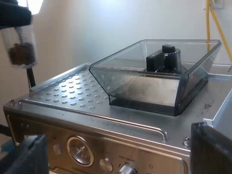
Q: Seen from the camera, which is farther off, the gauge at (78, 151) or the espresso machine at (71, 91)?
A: The espresso machine.
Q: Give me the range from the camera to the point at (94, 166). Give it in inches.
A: About 13.3 inches.
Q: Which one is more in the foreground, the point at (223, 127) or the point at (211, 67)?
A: The point at (223, 127).
